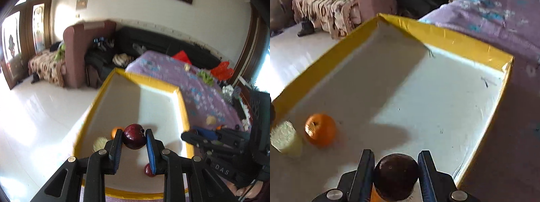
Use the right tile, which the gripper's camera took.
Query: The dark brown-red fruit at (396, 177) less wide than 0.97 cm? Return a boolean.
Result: false
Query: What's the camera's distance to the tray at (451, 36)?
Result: Close to 27.3 cm.
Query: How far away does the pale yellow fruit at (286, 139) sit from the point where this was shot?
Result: That's 19.8 cm.
